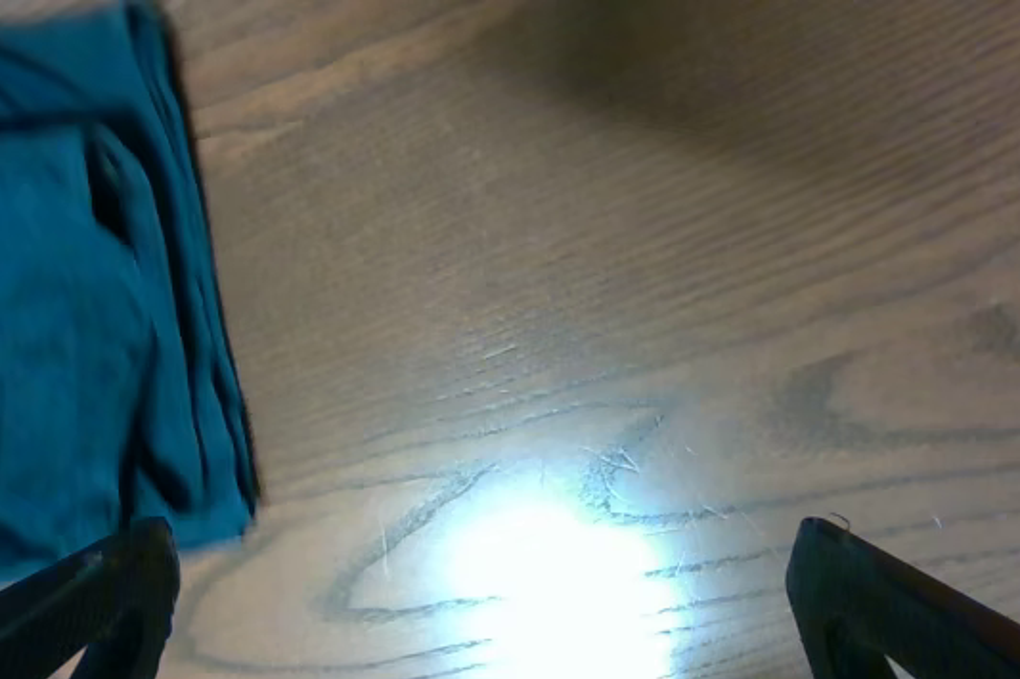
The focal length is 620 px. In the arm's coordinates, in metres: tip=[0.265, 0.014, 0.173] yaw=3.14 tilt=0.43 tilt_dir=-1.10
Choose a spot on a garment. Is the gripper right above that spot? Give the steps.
Garment: pixel (8, 287)
Going straight down, the gripper lands at: (567, 398)
Error right in the picture ~ -0.296 m
Error up in the picture ~ 0.050 m
Picture right, in the arm's axes = (cos(yaw), sin(yaw)) = (cos(3.14), sin(3.14)) = (-1.000, 0.002)
Picture up, in the arm's axes = (-sin(yaw), cos(yaw)) = (-0.002, -1.000)
Move = error right * picture right + error up * picture up = -0.296 * (-1.000, 0.002) + 0.050 * (-0.002, -1.000) = (0.296, -0.051) m
Target = tip + move = (0.265, 0.014) + (0.296, -0.051) = (0.561, -0.037) m
Distance to move = sqrt(0.296**2 + (-0.051)**2) = 0.300 m
Lined up (within 0.02 m)? 0.300 >= 0.02, so no
